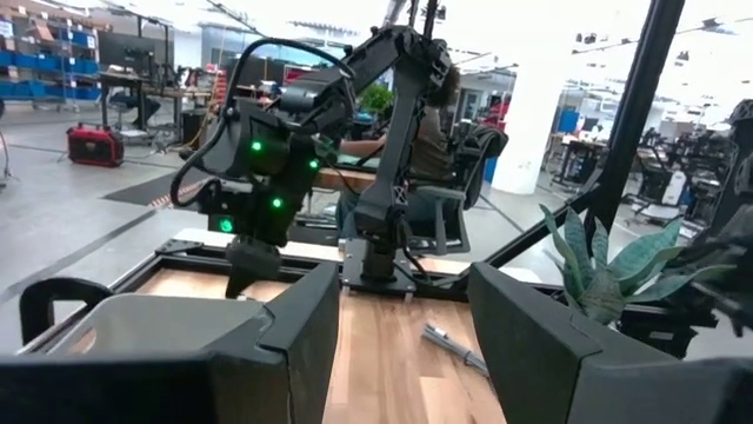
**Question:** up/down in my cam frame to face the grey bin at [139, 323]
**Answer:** down

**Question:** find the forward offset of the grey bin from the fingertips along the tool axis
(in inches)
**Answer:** around 10 inches

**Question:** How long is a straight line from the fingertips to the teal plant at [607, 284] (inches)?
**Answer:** around 17 inches

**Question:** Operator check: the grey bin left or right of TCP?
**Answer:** left

